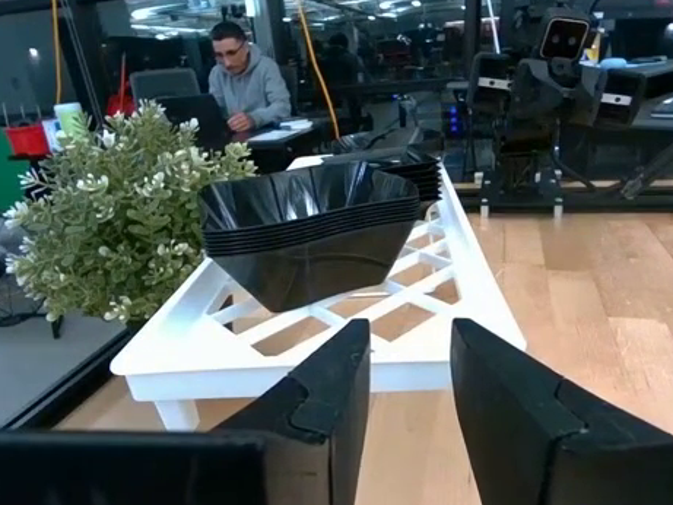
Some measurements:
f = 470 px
> How far is the person at column 241, row 78 to point column 194, row 105? Reply in plain English.
Taking depth into account, the person at column 241, row 78 and point column 194, row 105 are 0.37 meters apart.
> How far is point column 19, row 60 to point column 653, row 251? Reply in plain English.
Taking depth into account, point column 19, row 60 and point column 653, row 251 are 4.97 meters apart.
> How far is point column 143, row 94 to point column 60, row 333? Reply in plain English.
Taking depth into account, point column 143, row 94 and point column 60, row 333 are 1.89 meters apart.
> How far is point column 244, row 425 to point column 43, row 202? Reply in plain English.
Taking depth into account, point column 244, row 425 and point column 43, row 202 are 0.29 meters apart.
> How far away does point column 60, row 333 sit from the point where this was shot? Reply in plain English.
The picture puts point column 60, row 333 at a depth of 2.38 meters.
